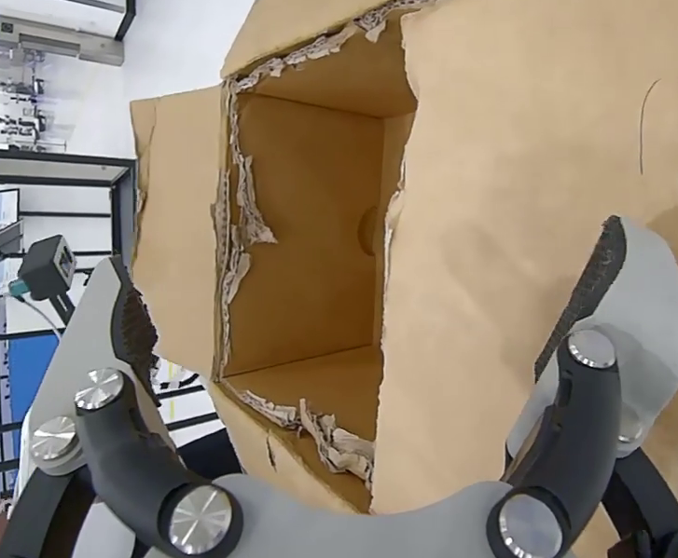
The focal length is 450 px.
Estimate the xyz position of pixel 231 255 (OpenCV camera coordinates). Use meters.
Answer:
(-0.084, -0.018, 0.349)

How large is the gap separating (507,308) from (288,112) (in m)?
0.280

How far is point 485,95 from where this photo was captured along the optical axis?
146 millimetres

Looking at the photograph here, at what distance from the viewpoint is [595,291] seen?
88mm

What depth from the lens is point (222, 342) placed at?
1.148ft

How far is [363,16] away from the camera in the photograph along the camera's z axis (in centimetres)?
19.8

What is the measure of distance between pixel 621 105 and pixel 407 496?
0.168 metres

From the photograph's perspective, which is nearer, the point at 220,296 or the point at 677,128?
the point at 677,128

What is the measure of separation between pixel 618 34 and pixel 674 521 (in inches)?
4.51

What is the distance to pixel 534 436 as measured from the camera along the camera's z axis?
7.6 cm

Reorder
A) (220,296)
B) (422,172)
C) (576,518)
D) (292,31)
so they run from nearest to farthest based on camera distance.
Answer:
(576,518) → (422,172) → (292,31) → (220,296)

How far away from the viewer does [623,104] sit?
0.353ft

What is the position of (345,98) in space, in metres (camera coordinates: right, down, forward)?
(0.000, -0.147, 0.353)

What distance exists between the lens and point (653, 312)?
83mm

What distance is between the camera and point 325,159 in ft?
1.266

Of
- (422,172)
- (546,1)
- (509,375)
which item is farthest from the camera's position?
(422,172)

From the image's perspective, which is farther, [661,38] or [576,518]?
[661,38]

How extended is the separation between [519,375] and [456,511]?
0.092 meters

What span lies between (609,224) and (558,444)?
5.3 centimetres

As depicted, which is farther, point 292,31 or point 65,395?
point 292,31

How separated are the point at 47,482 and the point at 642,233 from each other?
0.407ft

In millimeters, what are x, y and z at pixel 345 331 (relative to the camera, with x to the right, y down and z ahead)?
(1, 46, 405)

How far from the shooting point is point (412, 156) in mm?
179
